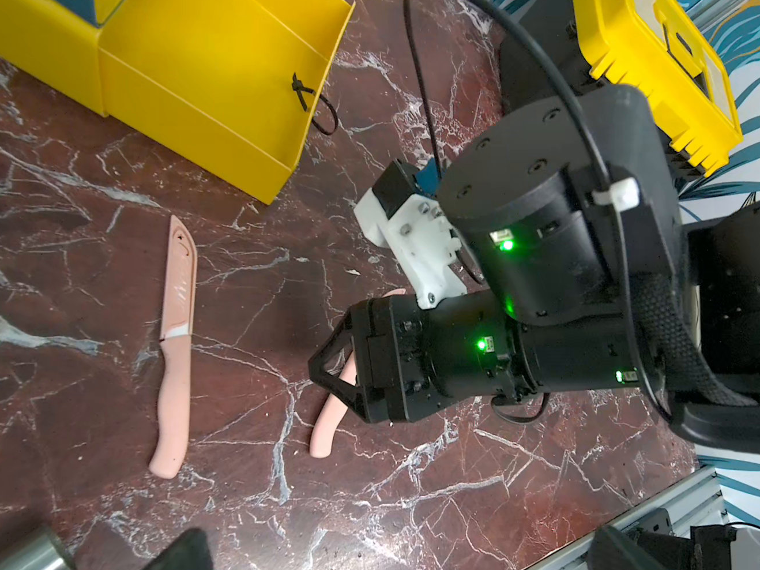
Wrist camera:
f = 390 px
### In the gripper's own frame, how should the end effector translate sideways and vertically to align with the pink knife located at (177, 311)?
left 155 millimeters and down 28 millimeters

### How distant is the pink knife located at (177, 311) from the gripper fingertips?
about 243 millimeters

